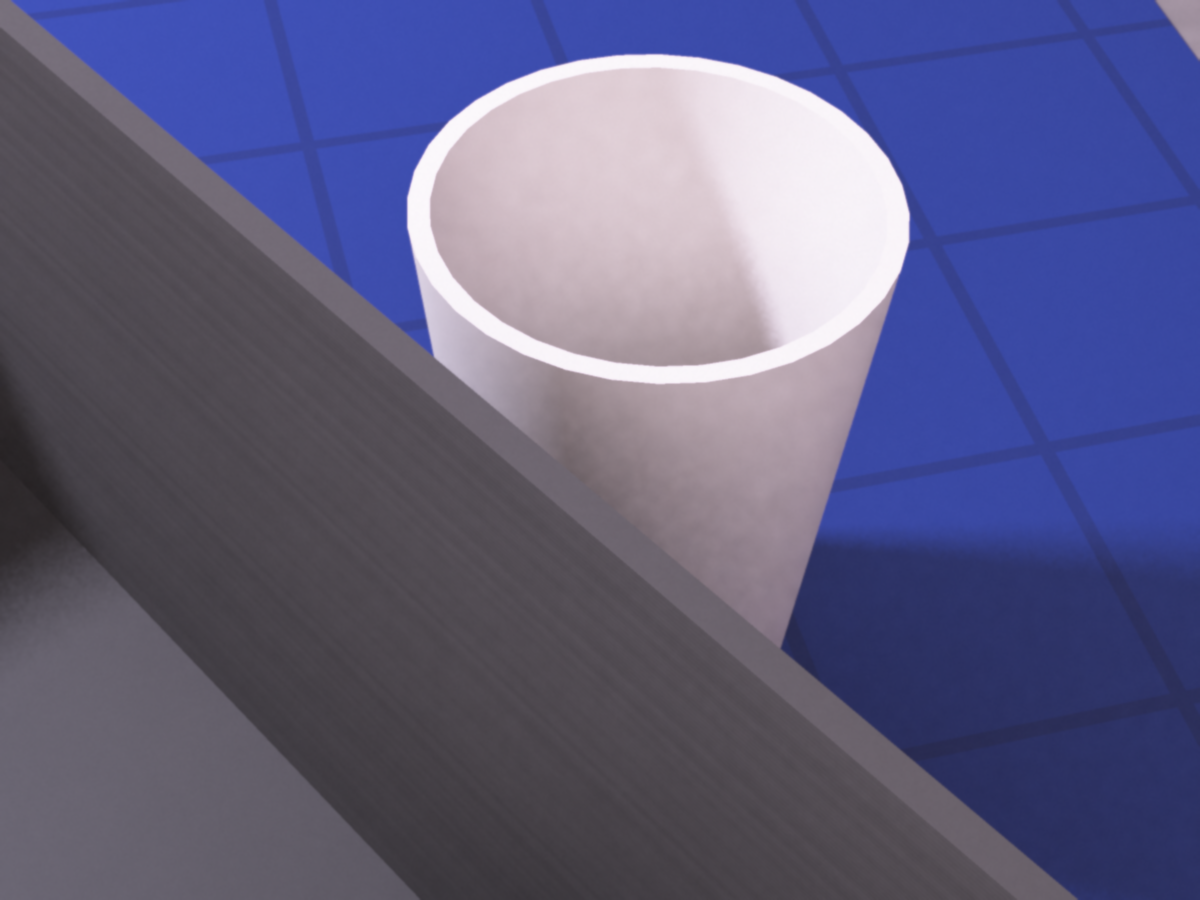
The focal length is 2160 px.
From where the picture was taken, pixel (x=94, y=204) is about 29.2 cm away.
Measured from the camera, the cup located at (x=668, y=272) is 34.6 cm away.
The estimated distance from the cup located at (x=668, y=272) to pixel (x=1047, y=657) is 9.5 cm.
